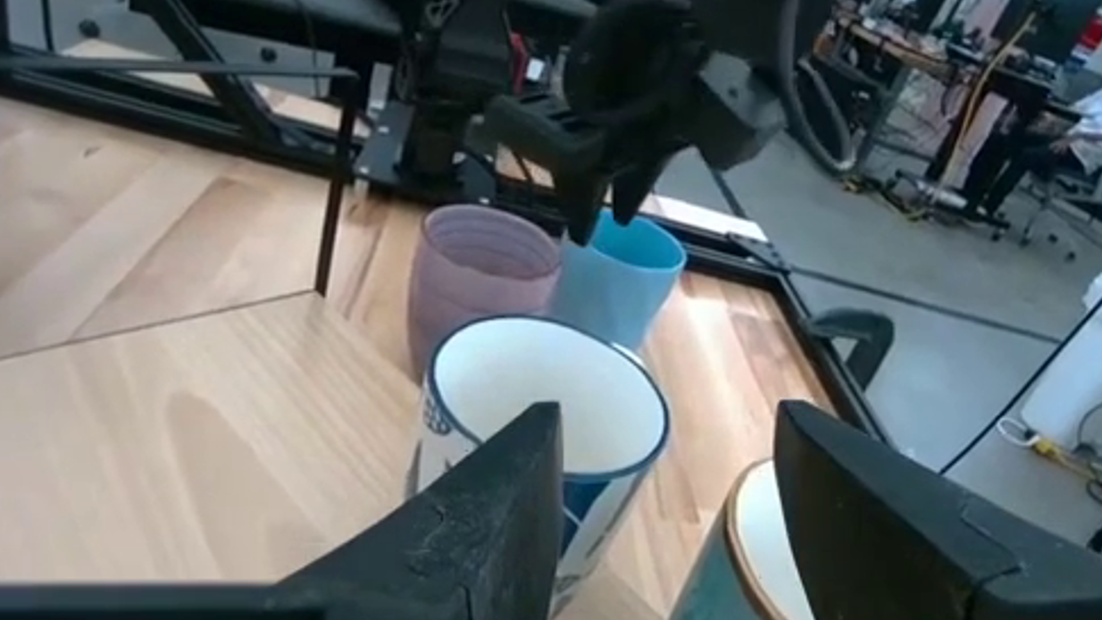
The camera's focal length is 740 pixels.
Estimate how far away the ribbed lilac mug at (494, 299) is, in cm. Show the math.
True size: about 8.2 cm
Opposite edges: (410, 285), (546, 308)
Apparent size = sqrt((546 - 410)^2 + (308 - 285)^2) = 138 px
Depth = focal length * true size / apparent size = 740 * 8.2 / 138 = 44.0 cm
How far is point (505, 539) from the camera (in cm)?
6.7
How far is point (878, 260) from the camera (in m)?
3.59
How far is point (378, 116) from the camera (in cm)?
75.9
